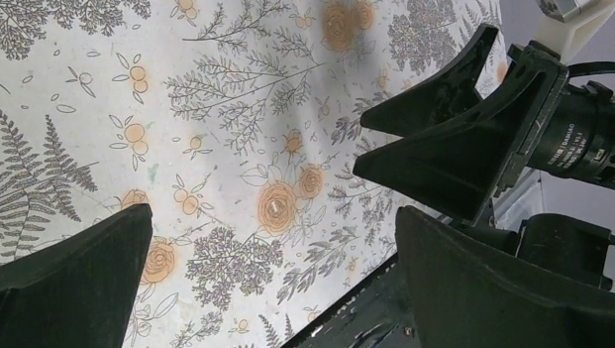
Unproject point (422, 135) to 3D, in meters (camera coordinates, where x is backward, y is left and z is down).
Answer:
(-0.260, -0.069, -0.023)

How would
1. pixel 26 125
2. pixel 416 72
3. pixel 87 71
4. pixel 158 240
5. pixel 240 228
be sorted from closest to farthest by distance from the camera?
pixel 26 125 < pixel 87 71 < pixel 158 240 < pixel 240 228 < pixel 416 72

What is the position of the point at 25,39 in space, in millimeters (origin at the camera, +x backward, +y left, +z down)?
(-210, 148, -71)

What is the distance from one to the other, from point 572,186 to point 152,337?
71.0 centimetres

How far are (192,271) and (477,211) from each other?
0.187 m

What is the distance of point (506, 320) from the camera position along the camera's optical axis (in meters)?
0.082

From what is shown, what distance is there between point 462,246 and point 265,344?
10.43 inches

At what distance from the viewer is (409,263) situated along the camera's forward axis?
5.42 inches

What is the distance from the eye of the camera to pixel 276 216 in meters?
0.338

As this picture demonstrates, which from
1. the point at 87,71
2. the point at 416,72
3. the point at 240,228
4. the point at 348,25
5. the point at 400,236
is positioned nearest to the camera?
the point at 400,236

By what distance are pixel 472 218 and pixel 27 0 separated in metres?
0.278

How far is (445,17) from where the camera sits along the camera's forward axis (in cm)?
51.6

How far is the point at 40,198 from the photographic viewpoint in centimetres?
21.9

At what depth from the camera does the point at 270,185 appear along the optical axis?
0.332m

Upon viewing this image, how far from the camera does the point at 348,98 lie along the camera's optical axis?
0.394 m

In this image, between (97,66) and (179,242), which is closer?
(97,66)

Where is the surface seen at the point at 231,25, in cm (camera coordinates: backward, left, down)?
(-30.1, 5.5, -10.7)

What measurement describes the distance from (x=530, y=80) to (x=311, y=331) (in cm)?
26.1

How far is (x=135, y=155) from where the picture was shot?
255 mm

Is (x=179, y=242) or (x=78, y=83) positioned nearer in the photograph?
(x=78, y=83)

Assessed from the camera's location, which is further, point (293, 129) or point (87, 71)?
point (293, 129)

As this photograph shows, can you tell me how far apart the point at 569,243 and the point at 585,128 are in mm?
204

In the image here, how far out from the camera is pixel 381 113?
35.5cm
